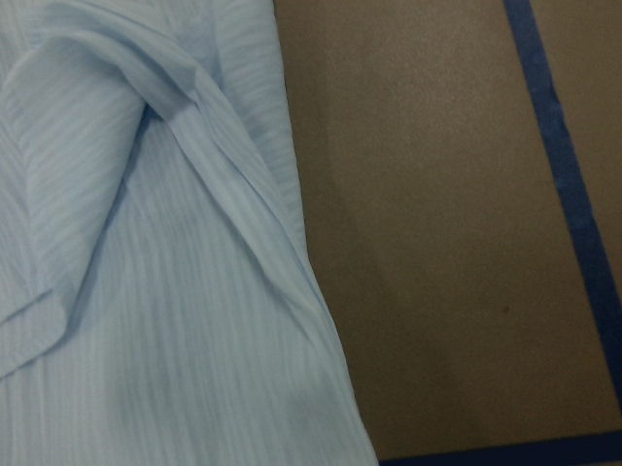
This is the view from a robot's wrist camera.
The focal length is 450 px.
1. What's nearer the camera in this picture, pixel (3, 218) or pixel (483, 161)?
pixel (483, 161)
